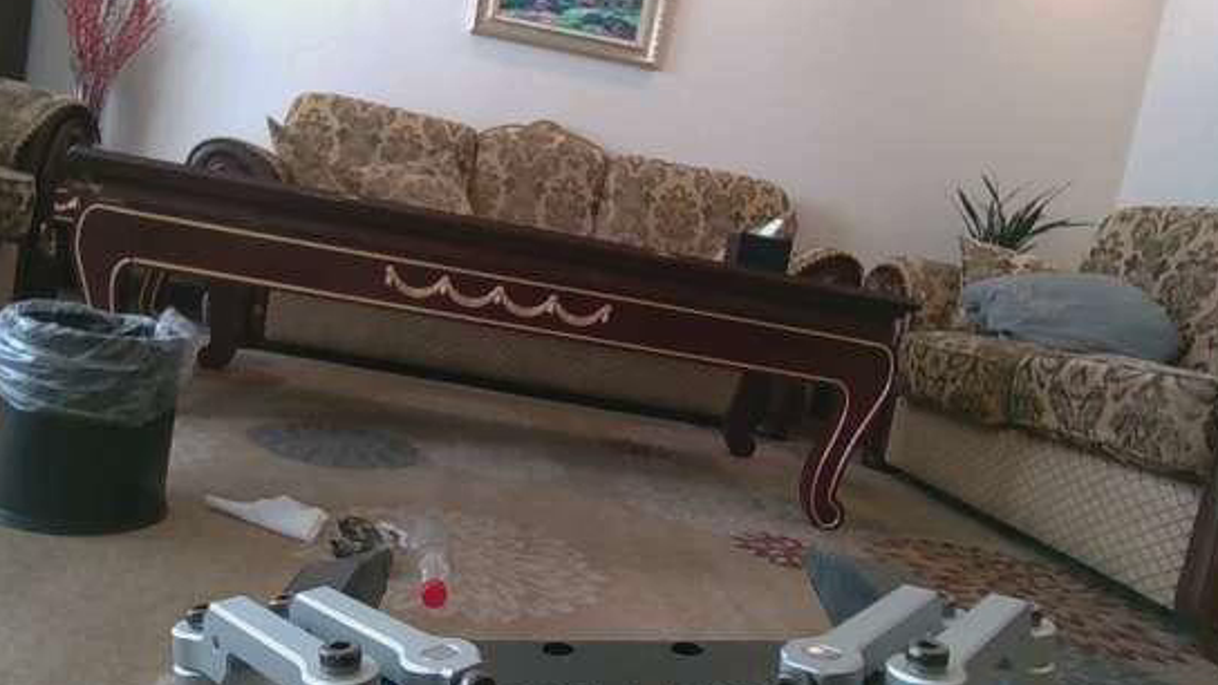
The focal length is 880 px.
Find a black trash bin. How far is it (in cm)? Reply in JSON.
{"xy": [79, 417], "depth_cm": 108.4}
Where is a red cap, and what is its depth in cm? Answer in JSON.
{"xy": [435, 596], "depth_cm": 104.5}
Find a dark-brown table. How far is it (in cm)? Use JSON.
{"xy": [482, 280], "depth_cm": 174.5}
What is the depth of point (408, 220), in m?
1.671
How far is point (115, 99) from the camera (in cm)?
364.0
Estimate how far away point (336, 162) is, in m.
3.367
